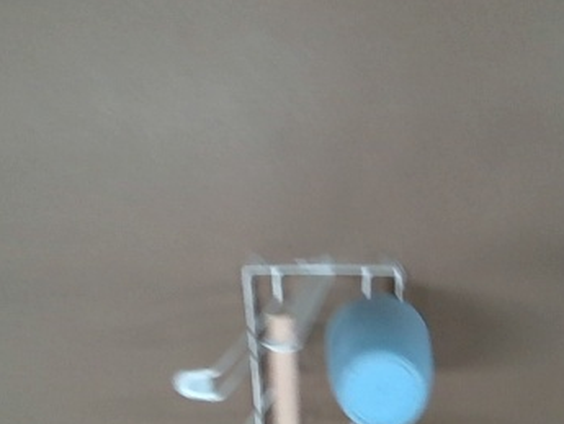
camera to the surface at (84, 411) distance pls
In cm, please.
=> 61.8 cm from the camera.
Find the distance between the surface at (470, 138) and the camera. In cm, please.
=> About 50.0 cm.
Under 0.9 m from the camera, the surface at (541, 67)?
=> Yes.
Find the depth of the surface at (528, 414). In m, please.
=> Approximately 0.524 m.
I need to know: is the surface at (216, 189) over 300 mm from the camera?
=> Yes.
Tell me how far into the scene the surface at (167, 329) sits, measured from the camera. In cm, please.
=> The camera is 58.4 cm from the surface at (167, 329).
